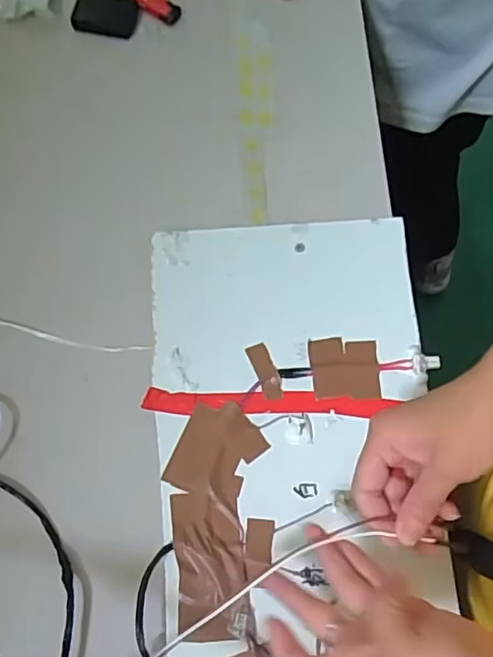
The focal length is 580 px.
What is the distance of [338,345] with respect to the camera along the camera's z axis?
46.7cm

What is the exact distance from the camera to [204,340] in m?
0.47

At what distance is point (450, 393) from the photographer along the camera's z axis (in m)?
0.35

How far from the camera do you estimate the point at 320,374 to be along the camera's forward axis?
456 millimetres

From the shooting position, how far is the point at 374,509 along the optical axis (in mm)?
344

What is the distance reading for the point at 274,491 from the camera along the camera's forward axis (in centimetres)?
41.7

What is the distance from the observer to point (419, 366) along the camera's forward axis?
45.1cm

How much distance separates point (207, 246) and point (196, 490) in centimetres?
20.4

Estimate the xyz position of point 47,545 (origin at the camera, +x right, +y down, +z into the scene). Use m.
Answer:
(-0.149, 0.168, 0.418)

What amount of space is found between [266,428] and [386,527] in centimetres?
13.1

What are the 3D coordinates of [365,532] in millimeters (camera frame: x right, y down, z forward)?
(74, 128, 335)

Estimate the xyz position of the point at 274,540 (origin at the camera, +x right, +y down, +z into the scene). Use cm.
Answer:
(2.1, 15.7, 39.8)

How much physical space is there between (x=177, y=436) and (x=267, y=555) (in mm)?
113

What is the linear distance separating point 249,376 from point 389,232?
0.563 feet

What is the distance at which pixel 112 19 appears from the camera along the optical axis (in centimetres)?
64.3

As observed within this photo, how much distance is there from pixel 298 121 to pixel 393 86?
227 millimetres

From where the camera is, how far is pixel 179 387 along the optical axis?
1.498 ft
